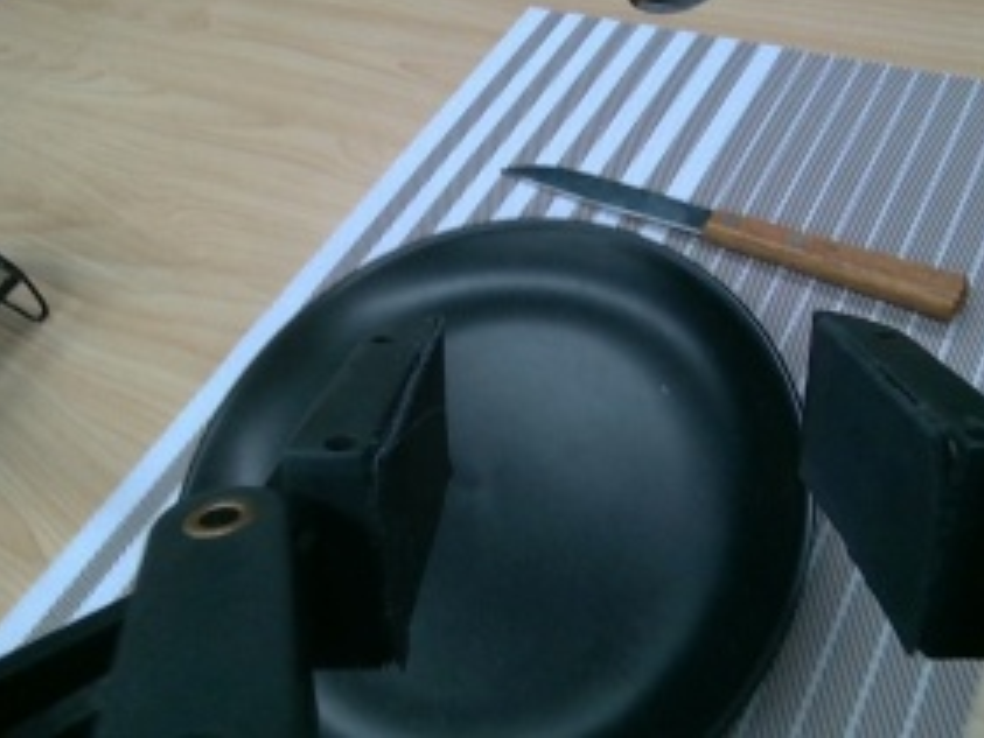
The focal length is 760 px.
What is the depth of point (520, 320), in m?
0.30
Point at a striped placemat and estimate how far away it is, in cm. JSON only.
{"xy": [908, 124], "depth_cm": 32.5}
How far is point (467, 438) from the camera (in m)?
0.28
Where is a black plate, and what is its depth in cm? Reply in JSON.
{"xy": [562, 459], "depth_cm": 26.7}
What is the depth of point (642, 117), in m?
0.36
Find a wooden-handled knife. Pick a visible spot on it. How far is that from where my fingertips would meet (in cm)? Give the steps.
Where the fingertips would meet: at (626, 362), depth ≈ 11.2 cm
Wooden-handled knife: at (737, 225), depth ≈ 30.1 cm
Forward = object depth - fingertip depth = 30.1 - 11.2 = 18.9 cm
Right of the fingertips ≈ 5.9 cm
Down from the fingertips ≈ -4.3 cm
Straight-line distance = √(forward² + right² + down²) = √(18.9² + 5.9² + (-4.3)²) = 20.3 cm
